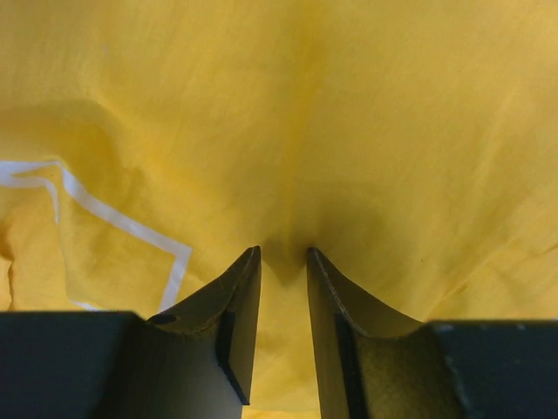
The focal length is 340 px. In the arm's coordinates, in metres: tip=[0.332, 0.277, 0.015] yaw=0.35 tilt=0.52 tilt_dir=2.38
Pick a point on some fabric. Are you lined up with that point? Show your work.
Fabric: pixel (179, 134)
Where the gripper would land: (282, 256)
Offset right in the image ≈ -0.040 m
Offset up in the image ≈ 0.052 m
Image right, in the arm's axes = (cos(yaw), sin(yaw)) = (cos(0.35), sin(0.35)) = (0.939, 0.343)
Image up, in the arm's axes = (-sin(yaw), cos(yaw)) = (-0.343, 0.939)
Move = offset right × image right + offset up × image up = -0.040 × (0.939, 0.343) + 0.052 × (-0.343, 0.939) = (-0.055, 0.035) m
Target = tip + move = (0.332, 0.277) + (-0.055, 0.035) = (0.277, 0.312) m
Distance to move = √((-0.055)² + 0.035²) = 0.065 m
Lined up (within 0.02 m)? 0.065 ≥ 0.02, so no
